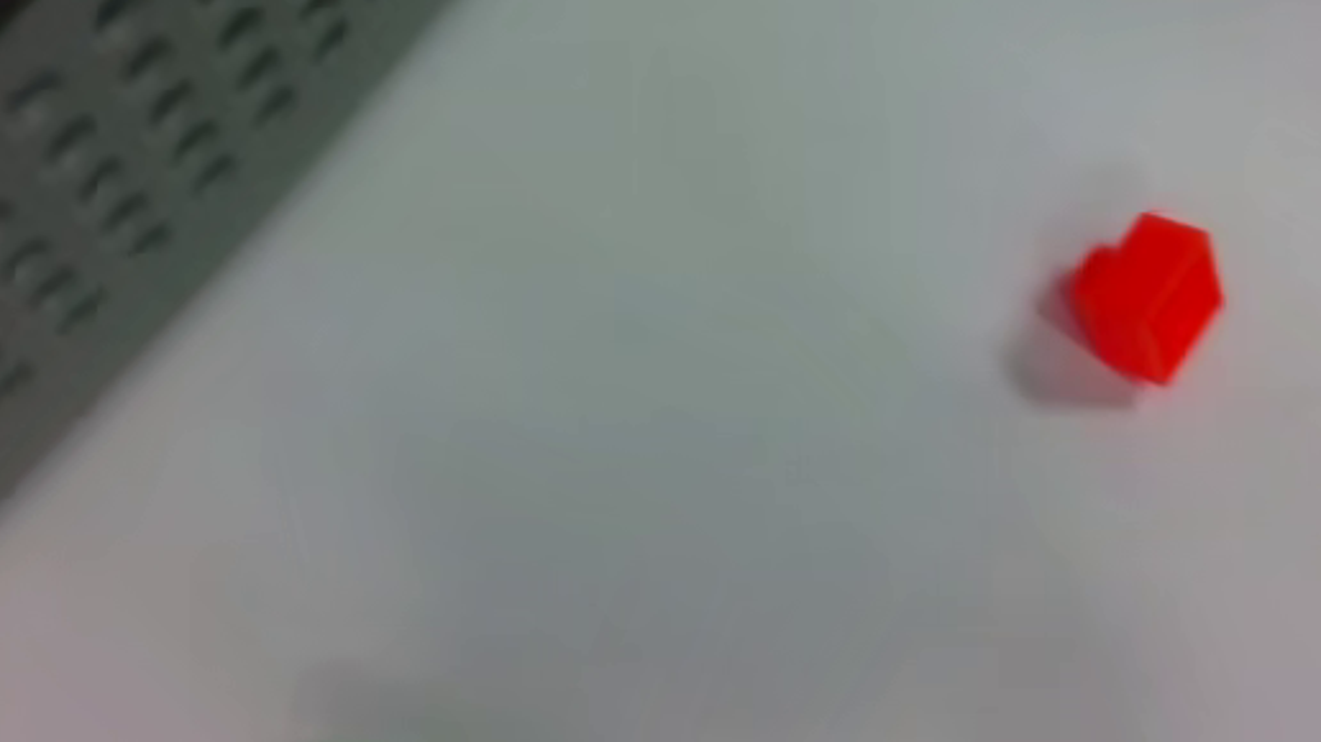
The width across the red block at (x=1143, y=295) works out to 17 millimeters.
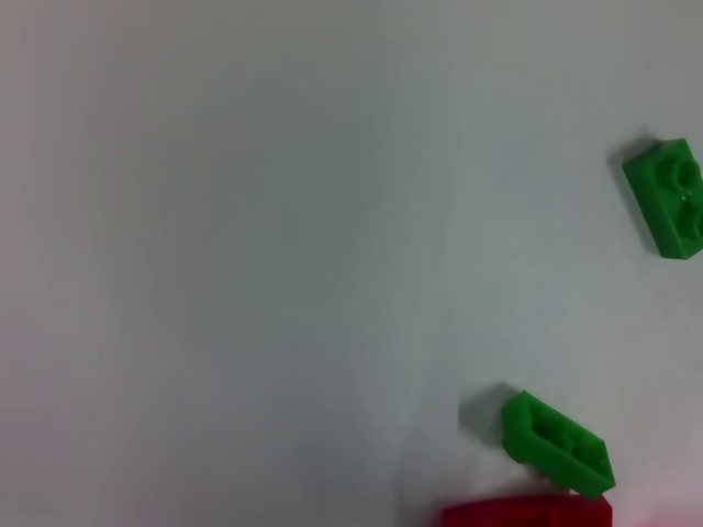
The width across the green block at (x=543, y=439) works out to 16 millimeters.
